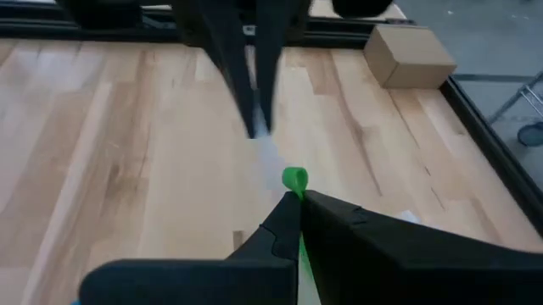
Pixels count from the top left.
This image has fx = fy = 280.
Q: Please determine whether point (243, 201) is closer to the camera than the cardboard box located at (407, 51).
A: yes
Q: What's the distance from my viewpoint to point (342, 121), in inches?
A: 15.5 in
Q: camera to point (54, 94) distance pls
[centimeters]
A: 36.3 cm
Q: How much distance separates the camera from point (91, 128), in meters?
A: 0.337 m
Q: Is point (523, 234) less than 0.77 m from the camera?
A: yes
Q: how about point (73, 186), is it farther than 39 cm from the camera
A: no
